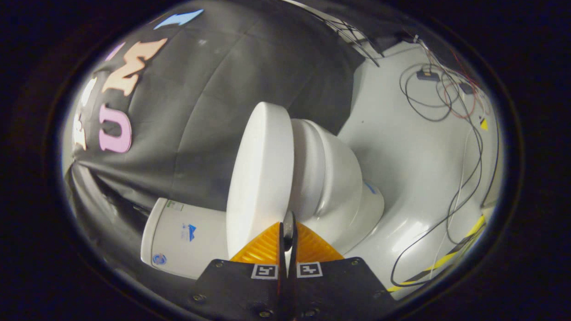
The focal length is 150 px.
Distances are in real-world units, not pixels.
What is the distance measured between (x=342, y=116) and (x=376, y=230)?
2.041 ft

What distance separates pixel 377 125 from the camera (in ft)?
1.56

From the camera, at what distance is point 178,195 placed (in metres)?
0.76

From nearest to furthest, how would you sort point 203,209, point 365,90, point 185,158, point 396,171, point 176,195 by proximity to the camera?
point 396,171 < point 203,209 < point 365,90 < point 185,158 < point 176,195

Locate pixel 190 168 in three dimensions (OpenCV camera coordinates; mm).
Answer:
(-508, 46, 699)

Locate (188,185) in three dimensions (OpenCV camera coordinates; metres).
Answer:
(-0.572, 0.161, 0.745)

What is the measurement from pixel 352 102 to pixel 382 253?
734 millimetres

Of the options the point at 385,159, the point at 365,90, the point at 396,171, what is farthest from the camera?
the point at 365,90

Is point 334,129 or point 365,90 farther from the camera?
point 334,129

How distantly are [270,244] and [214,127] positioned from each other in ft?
2.16

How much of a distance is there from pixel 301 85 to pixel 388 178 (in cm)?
54.8

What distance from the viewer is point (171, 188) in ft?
2.36

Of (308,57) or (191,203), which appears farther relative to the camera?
(191,203)

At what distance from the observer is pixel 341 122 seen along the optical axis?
2.405 feet

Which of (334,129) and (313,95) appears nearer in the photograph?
(313,95)

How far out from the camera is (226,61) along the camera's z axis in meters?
0.46

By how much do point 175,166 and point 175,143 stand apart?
151 mm

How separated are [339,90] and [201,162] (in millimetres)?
816

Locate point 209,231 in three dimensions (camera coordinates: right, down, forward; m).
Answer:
(-0.267, 0.281, 0.422)

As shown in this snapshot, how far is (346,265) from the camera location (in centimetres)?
6.0

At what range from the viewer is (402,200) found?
0.30 meters

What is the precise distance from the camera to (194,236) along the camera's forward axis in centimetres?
37.1

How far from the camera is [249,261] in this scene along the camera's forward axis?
75mm
